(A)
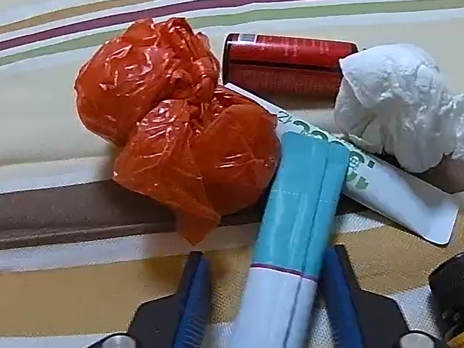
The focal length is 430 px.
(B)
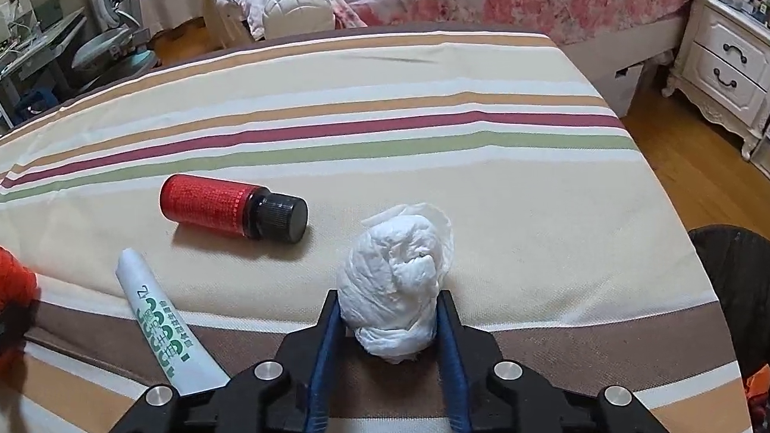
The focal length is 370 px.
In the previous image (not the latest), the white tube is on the right.
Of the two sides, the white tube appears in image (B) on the left.
